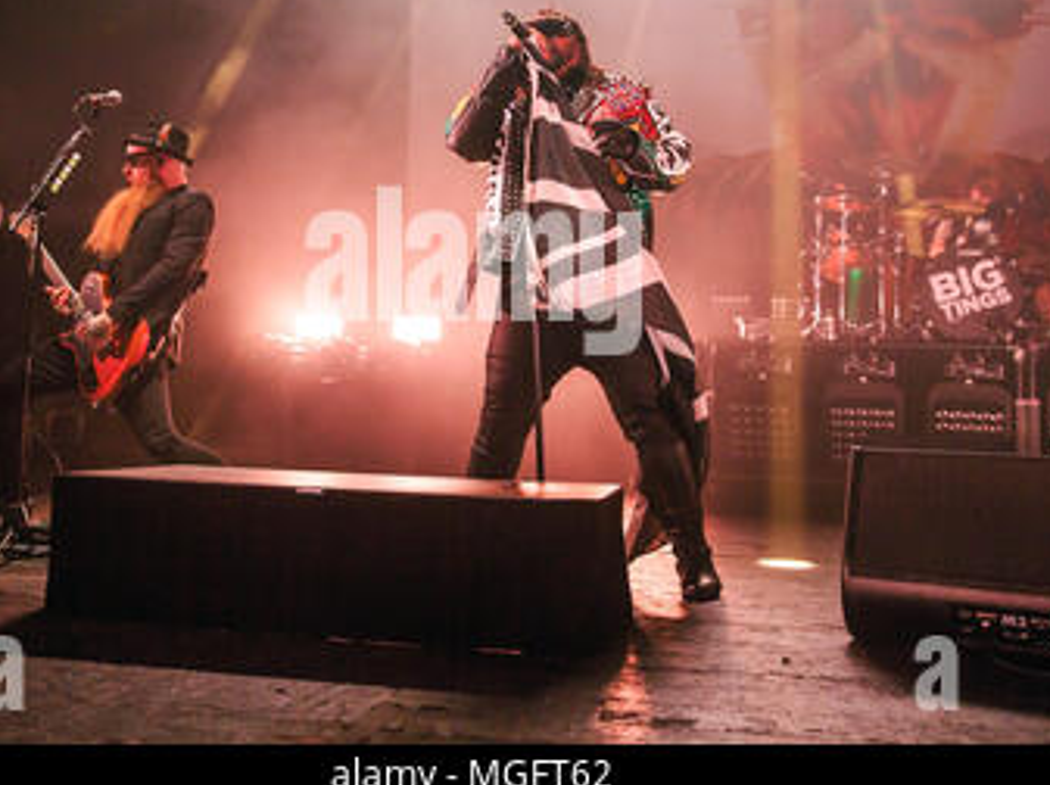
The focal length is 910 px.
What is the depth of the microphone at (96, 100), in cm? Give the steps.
Edge pixels: (76, 105), (123, 98)
Real span across the line of sight ≈ 16.5 cm
Apparent span = √((123 - 76)² + (105 - 98)²) = 48 px
Distance = focal length × real span / apparent span = 910 × 16.5 / 48 = 312.8 cm
